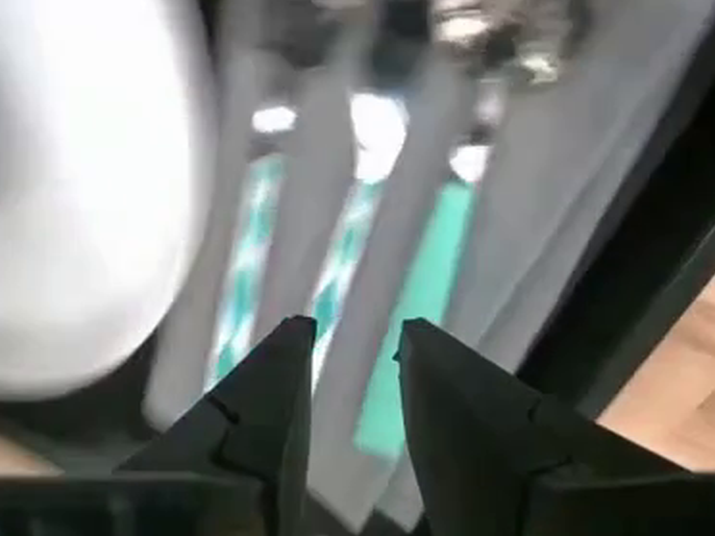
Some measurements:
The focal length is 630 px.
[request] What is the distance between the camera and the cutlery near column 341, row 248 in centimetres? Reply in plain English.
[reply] Looks like 20.5 centimeters.
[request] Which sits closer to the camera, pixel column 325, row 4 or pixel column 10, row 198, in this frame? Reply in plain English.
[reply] Pixel column 325, row 4, I think.
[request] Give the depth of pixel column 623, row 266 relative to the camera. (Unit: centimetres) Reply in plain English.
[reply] Roughly 18.5 centimeters from the viewpoint.
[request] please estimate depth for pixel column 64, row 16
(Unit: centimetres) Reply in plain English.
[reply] Pixel column 64, row 16 sits about 19.0 centimeters away.
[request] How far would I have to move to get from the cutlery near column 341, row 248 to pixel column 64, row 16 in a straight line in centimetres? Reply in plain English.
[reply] Estimated: 11.6 centimeters.
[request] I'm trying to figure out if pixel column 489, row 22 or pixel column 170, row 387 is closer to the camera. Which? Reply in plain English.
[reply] I'd say pixel column 489, row 22.
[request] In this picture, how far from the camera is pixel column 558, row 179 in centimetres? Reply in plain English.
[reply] I'd estimate 17.8 centimeters.
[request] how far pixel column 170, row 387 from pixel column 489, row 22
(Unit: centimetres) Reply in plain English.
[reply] It comes to 19.1 centimeters.
